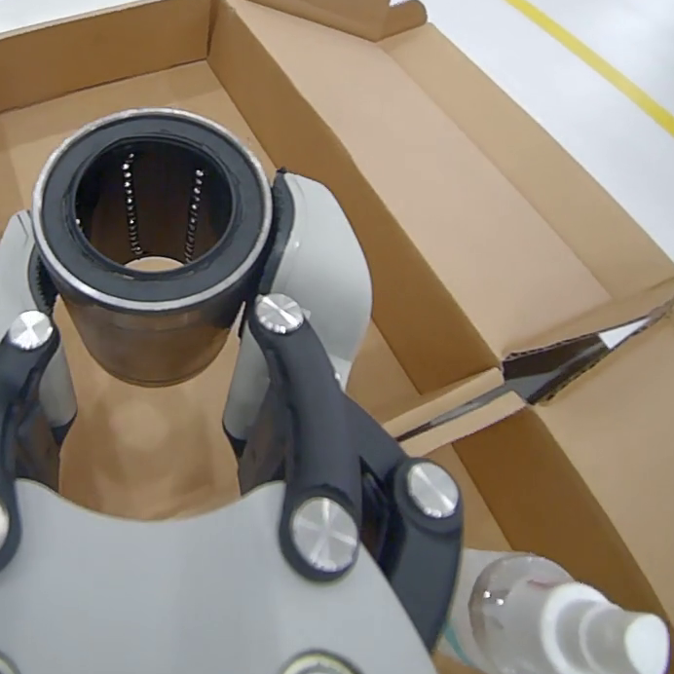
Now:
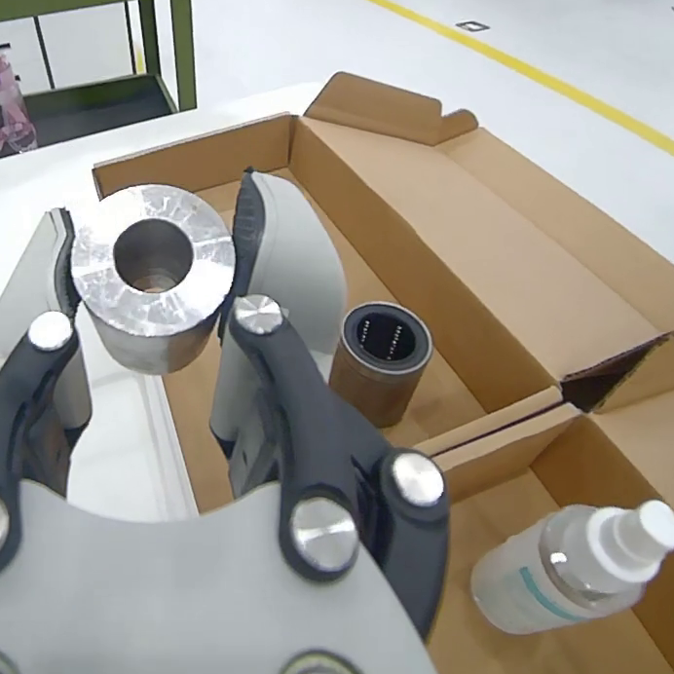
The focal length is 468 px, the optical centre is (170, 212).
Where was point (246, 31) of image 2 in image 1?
out of view
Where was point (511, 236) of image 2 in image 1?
[454, 159]
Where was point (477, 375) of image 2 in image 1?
[406, 330]
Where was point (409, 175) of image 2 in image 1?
[349, 80]
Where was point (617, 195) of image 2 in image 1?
[530, 101]
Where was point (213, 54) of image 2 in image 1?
out of view
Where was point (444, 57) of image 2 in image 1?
out of view
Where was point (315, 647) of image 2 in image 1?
on the gripper
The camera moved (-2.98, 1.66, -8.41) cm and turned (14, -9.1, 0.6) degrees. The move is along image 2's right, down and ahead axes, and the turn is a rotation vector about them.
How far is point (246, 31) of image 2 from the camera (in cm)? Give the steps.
Match in image 1: out of view, so can't triangulate
Depth by eye ≈ 238.6 cm
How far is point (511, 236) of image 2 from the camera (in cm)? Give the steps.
Match in image 1: (454, 159)
Lens distortion: too large to triangulate
Depth by eye ≈ 38.1 cm
